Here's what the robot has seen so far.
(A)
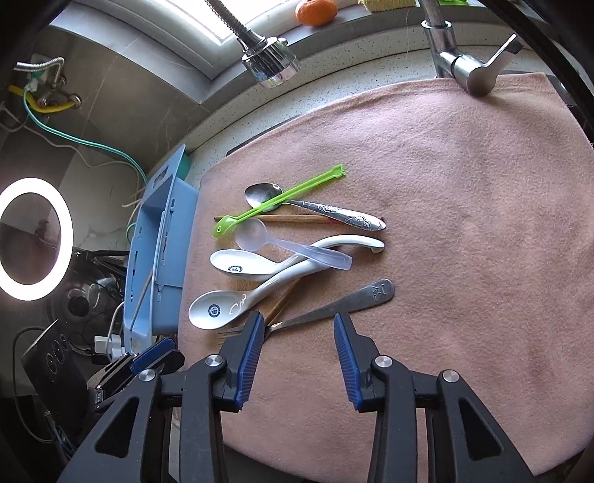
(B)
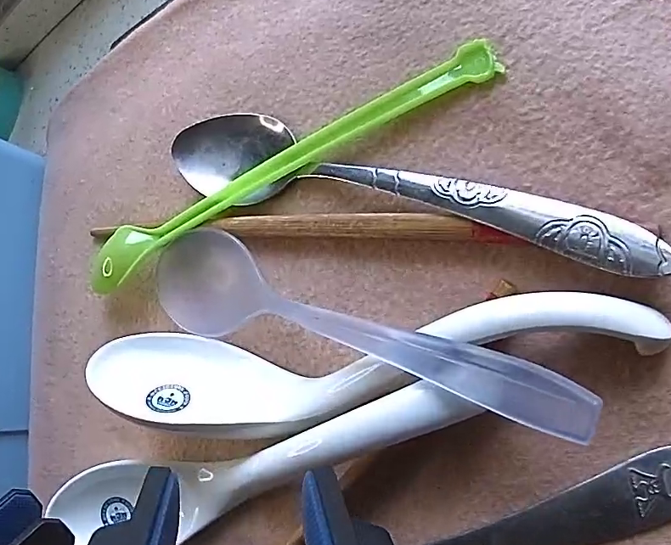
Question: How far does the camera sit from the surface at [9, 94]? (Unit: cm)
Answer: 40.5 cm

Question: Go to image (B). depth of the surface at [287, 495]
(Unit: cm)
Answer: 14.6 cm

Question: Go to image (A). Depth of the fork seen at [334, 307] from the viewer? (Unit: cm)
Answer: 17.6 cm

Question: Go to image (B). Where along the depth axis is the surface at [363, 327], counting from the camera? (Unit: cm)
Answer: 12.6 cm

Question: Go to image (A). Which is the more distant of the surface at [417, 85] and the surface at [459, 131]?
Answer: the surface at [417, 85]

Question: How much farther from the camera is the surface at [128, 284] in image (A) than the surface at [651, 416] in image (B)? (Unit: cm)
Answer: 26.3 cm

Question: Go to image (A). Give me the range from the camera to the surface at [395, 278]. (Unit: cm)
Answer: 15.6 cm

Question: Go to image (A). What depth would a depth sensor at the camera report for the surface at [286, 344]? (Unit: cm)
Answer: 19.4 cm

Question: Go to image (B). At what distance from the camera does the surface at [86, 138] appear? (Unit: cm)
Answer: 24.6 cm

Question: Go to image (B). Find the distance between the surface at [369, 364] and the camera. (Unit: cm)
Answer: 12.7 cm

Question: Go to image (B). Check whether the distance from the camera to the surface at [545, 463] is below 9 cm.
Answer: no

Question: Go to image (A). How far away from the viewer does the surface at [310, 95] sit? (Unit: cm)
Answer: 32.2 cm

